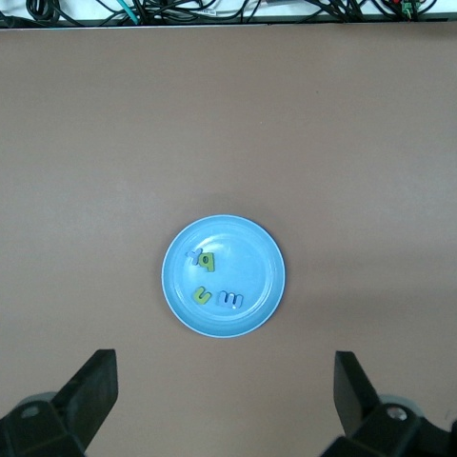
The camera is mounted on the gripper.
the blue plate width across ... 19.9 cm
